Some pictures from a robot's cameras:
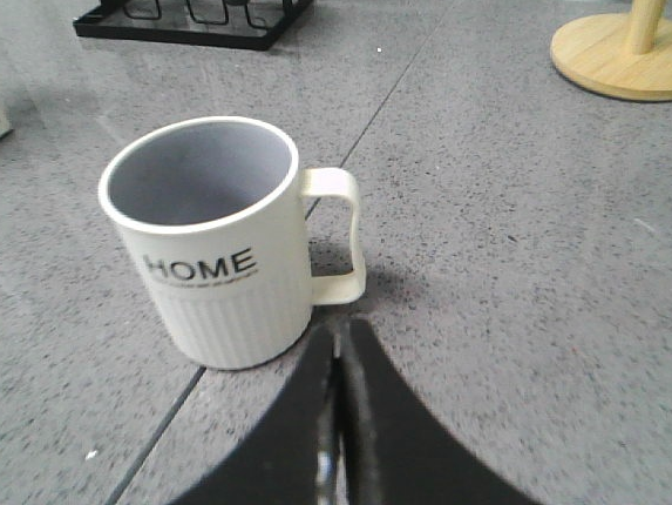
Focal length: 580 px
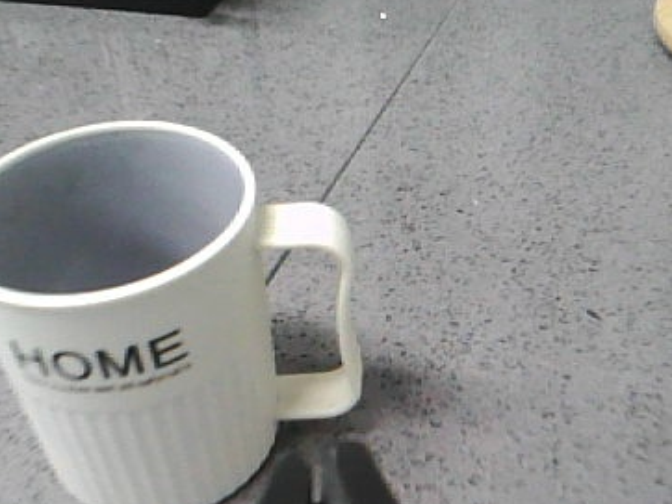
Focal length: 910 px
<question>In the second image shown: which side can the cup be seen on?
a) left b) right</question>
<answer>a</answer>
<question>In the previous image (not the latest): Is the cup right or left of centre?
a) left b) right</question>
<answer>a</answer>
